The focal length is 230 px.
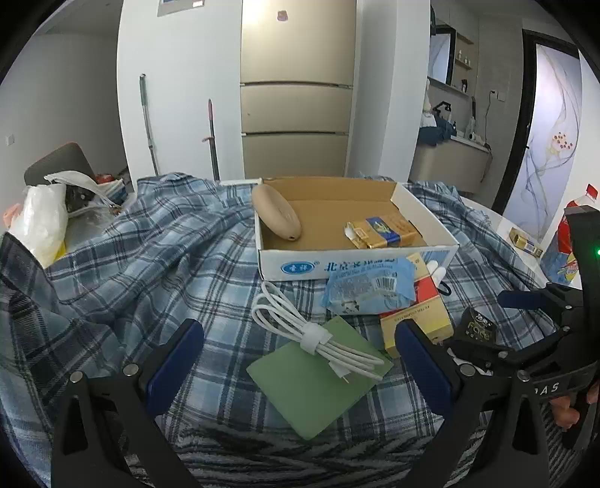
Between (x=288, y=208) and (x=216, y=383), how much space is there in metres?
0.219

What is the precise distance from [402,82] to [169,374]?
4.693ft

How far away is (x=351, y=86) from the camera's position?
33.86 inches

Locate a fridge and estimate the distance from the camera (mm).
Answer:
[298, 86], 838 mm

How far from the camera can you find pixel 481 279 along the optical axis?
9.69 inches

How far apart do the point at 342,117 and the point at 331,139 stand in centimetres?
12.9

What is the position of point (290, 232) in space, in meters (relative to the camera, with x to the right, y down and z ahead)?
(-0.010, -0.023, 0.258)

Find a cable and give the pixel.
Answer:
(319, 332)

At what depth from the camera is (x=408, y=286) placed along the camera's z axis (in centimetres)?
16.6

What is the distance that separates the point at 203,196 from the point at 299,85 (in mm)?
820

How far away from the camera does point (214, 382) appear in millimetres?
148

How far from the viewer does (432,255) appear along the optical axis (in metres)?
0.237

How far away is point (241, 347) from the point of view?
176mm

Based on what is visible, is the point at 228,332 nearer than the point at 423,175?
Yes

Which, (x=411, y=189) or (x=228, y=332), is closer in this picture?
(x=228, y=332)

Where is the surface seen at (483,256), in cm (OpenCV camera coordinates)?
(28.8, 0.5, 27.9)

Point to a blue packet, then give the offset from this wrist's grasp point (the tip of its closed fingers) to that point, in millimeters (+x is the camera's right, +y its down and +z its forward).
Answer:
(369, 291), offset (57, -4, 48)

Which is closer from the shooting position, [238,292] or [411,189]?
[238,292]

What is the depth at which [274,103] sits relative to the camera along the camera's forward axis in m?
0.874

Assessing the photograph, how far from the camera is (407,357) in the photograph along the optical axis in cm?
9.1
